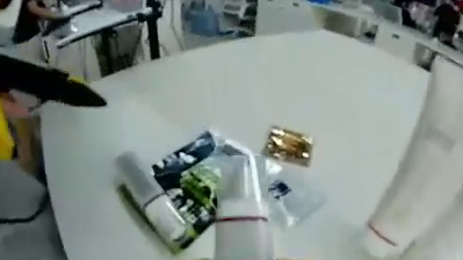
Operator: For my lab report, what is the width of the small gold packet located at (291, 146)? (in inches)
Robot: Roughly 2.6 inches.
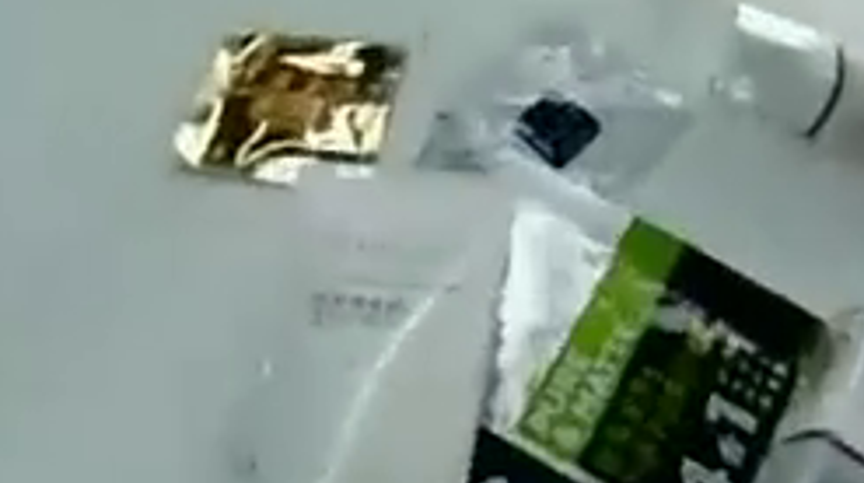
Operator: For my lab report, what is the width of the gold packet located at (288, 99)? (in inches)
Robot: Roughly 2.6 inches.
